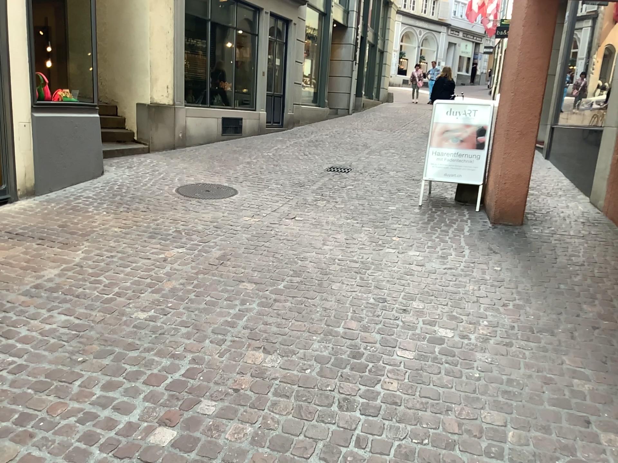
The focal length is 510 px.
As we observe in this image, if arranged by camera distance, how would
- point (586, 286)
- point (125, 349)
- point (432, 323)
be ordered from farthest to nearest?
point (586, 286) → point (432, 323) → point (125, 349)

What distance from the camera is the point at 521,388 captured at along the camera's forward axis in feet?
8.03

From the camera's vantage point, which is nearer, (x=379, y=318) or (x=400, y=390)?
(x=400, y=390)

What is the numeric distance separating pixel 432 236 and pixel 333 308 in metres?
1.77

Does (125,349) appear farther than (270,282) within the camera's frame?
No

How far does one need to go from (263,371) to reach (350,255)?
1735mm

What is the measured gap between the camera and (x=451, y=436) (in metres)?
2.12

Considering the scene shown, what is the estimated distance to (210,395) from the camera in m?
2.34

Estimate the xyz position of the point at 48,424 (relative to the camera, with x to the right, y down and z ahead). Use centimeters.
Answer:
(-106, 80, 213)

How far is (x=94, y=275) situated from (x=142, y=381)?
55.7 inches

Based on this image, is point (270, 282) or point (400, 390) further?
point (270, 282)

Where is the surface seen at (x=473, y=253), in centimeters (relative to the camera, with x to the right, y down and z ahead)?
(139, 18, 422)

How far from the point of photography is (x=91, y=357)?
8.61 ft

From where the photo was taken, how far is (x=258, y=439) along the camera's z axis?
2080mm

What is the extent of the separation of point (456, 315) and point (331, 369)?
101 centimetres

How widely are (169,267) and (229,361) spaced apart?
4.53 ft

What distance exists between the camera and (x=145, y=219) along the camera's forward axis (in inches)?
191

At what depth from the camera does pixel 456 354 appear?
2.73 meters

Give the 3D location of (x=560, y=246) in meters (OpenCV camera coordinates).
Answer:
(2.20, 0.12, 4.41)

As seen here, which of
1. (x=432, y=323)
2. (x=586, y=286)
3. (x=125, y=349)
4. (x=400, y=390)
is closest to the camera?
(x=400, y=390)

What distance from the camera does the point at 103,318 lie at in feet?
9.90

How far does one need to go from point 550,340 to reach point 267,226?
2640 mm

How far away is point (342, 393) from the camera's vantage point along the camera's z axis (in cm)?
239
